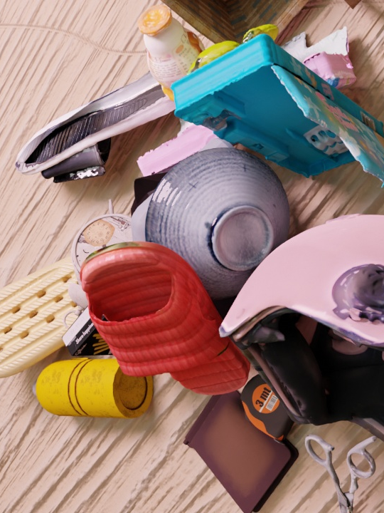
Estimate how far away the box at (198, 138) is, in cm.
68.2
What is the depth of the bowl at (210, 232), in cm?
55.0
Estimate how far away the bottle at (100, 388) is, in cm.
79.9
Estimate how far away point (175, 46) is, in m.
0.65
